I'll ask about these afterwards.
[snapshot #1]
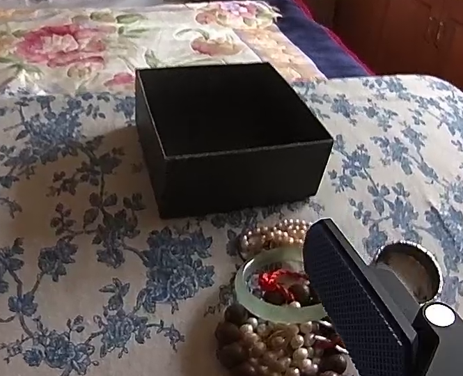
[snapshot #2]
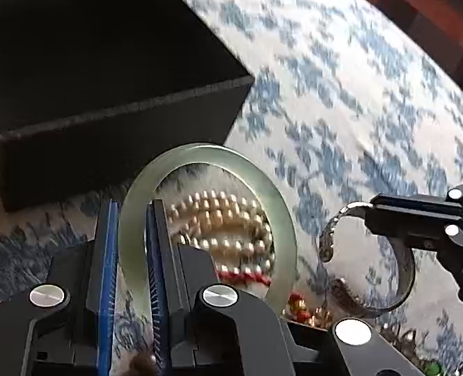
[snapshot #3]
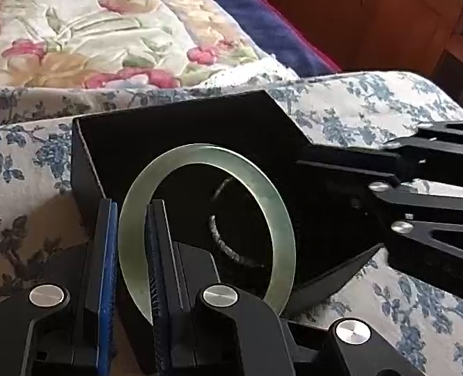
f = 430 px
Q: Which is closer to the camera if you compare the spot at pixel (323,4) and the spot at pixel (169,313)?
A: The spot at pixel (169,313)
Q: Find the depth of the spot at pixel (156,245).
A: ~103 millimeters
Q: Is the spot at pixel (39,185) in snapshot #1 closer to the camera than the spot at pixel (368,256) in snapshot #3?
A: No
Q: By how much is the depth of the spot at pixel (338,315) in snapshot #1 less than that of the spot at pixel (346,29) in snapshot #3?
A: 1434 millimeters
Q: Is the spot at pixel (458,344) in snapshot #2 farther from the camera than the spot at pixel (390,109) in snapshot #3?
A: No
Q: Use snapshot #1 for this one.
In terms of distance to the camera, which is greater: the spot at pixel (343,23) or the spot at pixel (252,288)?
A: The spot at pixel (343,23)
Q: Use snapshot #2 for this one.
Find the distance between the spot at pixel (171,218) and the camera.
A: ~208 millimeters
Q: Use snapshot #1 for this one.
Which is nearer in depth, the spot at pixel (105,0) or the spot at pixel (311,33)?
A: The spot at pixel (311,33)
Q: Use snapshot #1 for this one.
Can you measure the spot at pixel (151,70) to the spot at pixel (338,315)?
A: ~300 millimeters
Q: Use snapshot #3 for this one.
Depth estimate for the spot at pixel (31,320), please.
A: ~72 millimeters
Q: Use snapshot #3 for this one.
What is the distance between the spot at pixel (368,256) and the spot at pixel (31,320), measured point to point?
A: ~182 millimeters
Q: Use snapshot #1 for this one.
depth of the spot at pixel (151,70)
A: ~353 millimeters
